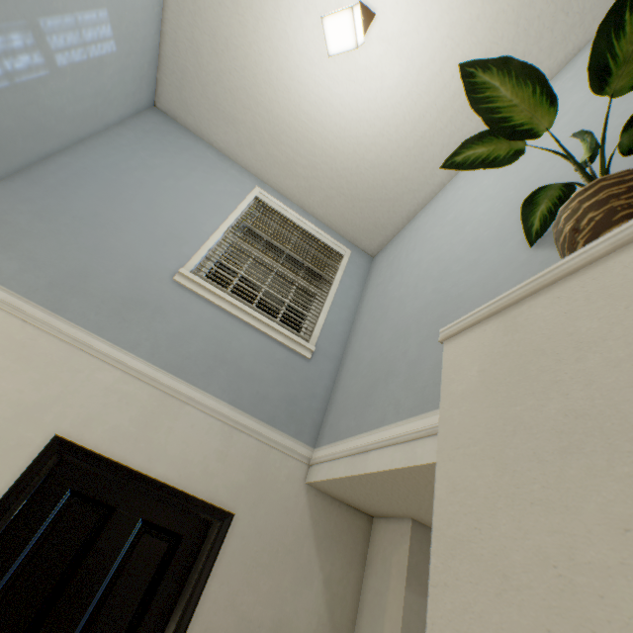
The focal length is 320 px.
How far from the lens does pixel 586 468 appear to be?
479 mm

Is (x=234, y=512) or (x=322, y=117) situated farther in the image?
(x=322, y=117)

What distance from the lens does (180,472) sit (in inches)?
76.9

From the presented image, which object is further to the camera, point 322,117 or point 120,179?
point 322,117

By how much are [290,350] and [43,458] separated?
1.68 metres

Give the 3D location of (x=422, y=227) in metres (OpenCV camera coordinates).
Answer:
(1.00, -0.84, 2.99)

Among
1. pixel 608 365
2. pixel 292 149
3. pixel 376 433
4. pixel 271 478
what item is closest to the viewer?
pixel 608 365

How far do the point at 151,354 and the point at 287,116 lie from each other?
2.50 meters

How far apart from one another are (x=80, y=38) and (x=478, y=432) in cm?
332

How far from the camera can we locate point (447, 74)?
247 cm

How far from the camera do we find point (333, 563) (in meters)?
2.12

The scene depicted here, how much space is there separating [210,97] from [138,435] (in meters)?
3.14

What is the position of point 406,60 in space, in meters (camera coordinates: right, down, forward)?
(0.71, -2.01, 2.49)

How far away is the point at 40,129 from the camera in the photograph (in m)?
2.31

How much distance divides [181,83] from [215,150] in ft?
2.09

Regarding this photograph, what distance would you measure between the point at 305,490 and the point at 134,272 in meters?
2.05

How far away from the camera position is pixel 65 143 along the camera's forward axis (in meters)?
2.60

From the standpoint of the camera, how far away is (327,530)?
2197 mm

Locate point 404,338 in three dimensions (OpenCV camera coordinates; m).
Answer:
(0.59, 0.15, 2.14)

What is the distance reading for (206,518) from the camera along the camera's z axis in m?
2.03

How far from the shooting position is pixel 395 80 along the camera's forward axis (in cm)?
260

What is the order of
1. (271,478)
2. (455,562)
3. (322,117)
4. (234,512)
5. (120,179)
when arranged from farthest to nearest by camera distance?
(322,117)
(120,179)
(271,478)
(234,512)
(455,562)

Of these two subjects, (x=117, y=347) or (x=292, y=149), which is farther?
(x=292, y=149)
